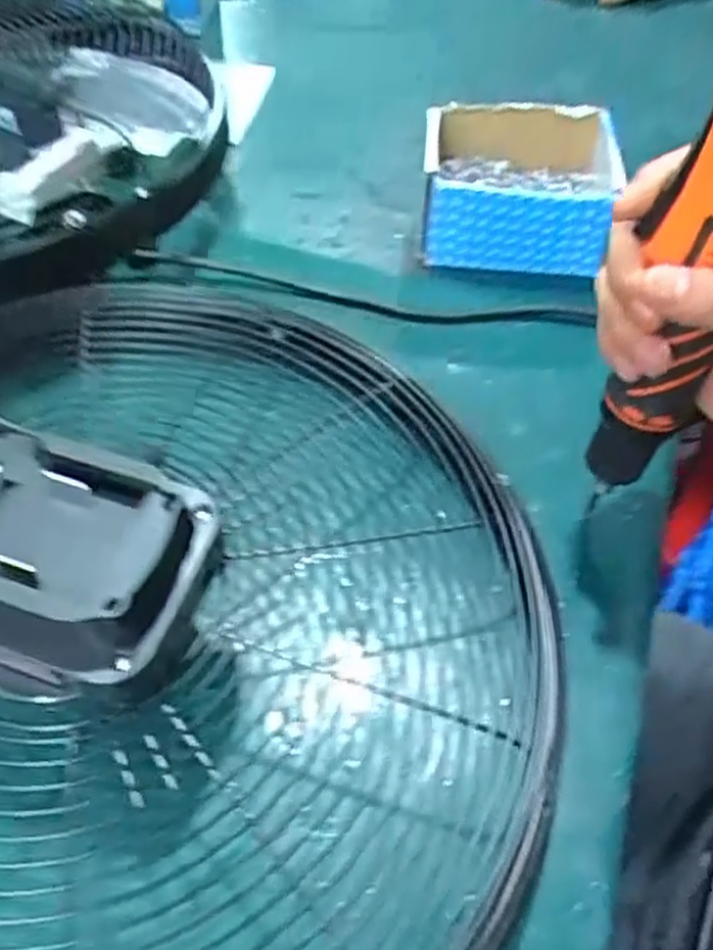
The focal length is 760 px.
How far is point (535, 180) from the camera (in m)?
0.530
